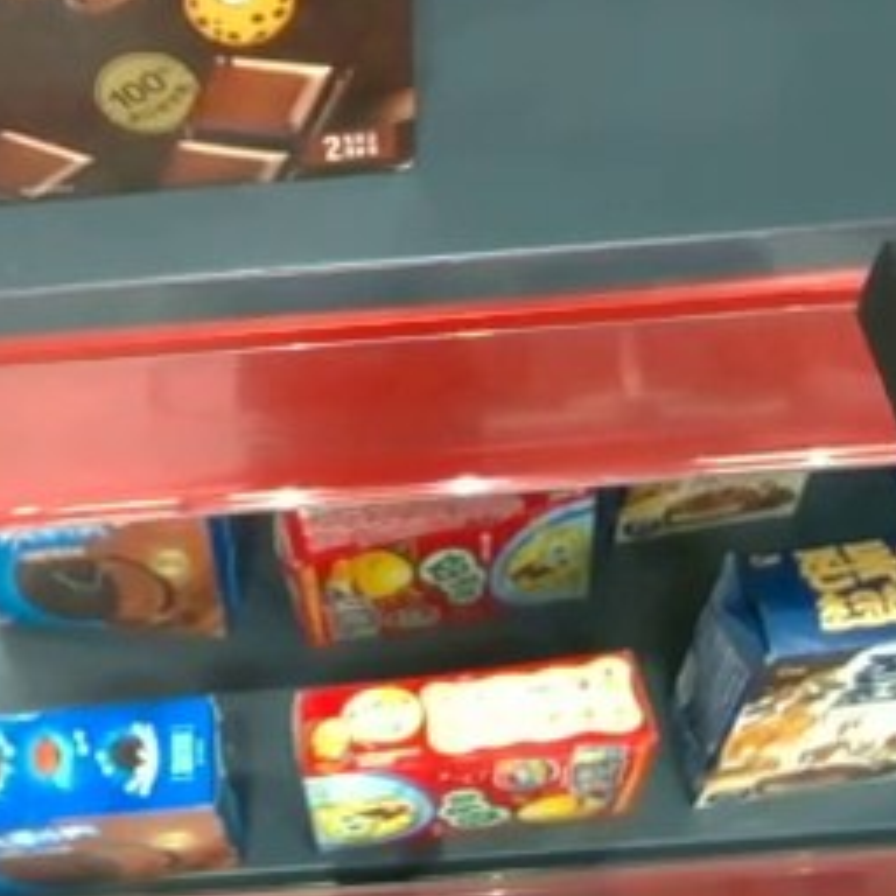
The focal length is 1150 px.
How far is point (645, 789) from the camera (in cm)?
49.8
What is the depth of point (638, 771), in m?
0.47
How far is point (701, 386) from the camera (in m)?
0.22
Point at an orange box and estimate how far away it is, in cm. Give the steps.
Location: (460, 750)
Opposite edges: (299, 773), (653, 728)
Size in the image = √((653 − 299)² + (773 − 728)²) = 357 px
Physical size ≈ 14.0 cm
Depth = focal length × physical size / size in the image = 1150 × 14.0 / 357 = 45.1 cm
